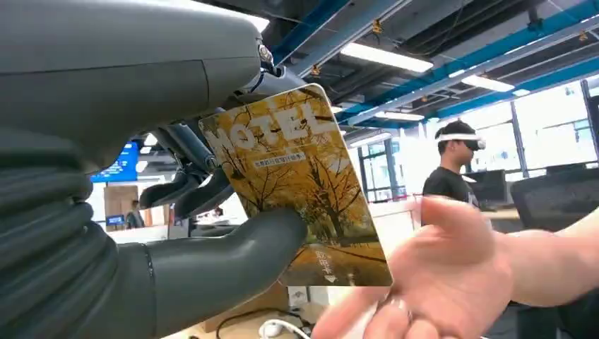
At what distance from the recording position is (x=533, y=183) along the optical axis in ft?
2.359

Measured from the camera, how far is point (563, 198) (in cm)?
68.5

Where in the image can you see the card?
(300,187)
